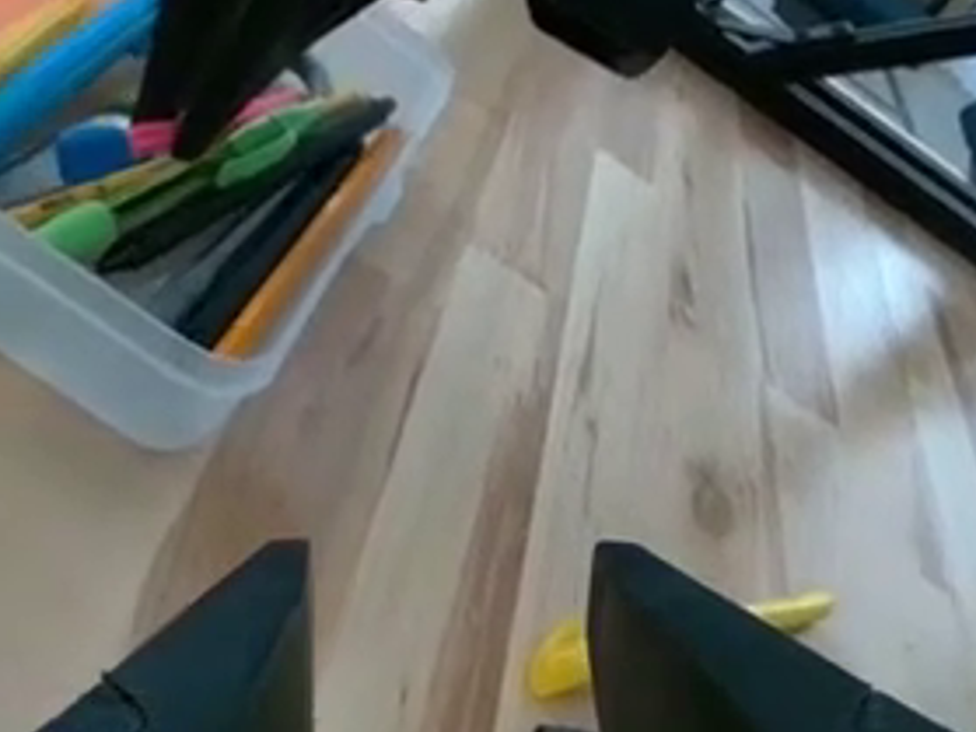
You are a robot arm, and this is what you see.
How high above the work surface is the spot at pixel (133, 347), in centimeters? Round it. 3 cm.
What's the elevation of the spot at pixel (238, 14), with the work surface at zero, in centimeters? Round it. 7 cm.
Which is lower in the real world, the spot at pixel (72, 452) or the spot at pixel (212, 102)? The spot at pixel (72, 452).
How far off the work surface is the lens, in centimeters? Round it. 19 cm.
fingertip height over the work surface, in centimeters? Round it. 12 cm.
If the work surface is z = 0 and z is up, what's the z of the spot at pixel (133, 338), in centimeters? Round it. 3 cm.
